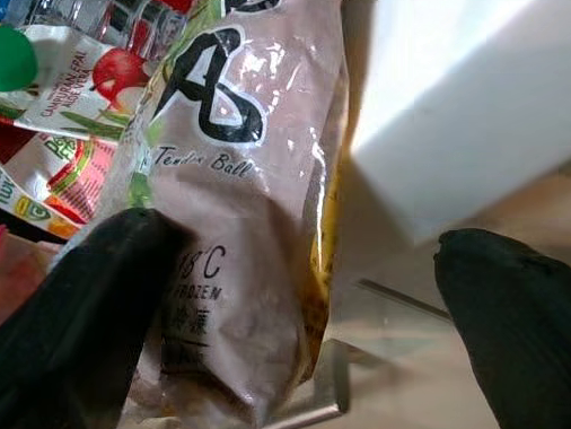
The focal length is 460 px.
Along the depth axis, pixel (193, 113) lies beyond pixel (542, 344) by 34 mm.
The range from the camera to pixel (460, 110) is 81 mm.
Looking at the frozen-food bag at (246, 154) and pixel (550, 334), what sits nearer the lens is pixel (550, 334).
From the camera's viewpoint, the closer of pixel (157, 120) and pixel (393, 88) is pixel (393, 88).
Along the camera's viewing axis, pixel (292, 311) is 84 mm out.
